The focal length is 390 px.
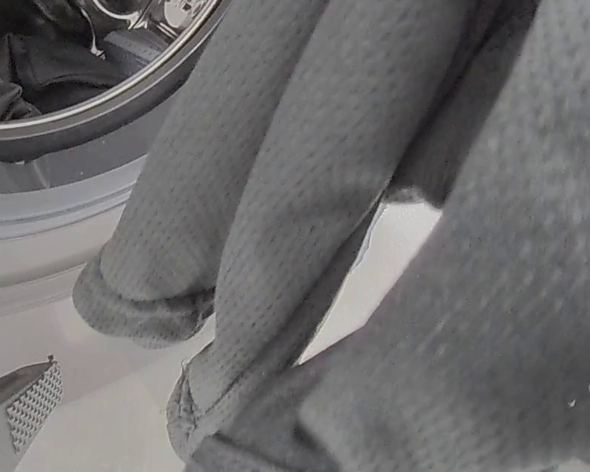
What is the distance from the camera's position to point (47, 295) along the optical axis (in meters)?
0.228

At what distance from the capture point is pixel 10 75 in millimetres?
264

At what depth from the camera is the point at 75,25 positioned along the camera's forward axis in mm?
368

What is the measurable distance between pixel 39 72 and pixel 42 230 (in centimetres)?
18.0

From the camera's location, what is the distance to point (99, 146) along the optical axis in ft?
0.723

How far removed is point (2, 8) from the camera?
292 mm

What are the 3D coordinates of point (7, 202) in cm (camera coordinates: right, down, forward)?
(-14.7, -1.3, 16.6)

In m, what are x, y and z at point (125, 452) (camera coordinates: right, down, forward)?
(-0.177, 0.246, 0.383)

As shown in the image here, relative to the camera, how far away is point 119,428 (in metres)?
0.397

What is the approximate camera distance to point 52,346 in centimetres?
27.1

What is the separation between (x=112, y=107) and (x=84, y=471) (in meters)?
0.371

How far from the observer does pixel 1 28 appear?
306 millimetres

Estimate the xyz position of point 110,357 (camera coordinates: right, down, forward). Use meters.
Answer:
(-0.183, 0.129, 0.364)

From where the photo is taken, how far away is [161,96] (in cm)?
25.0

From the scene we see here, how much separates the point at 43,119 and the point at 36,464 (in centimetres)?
35.4
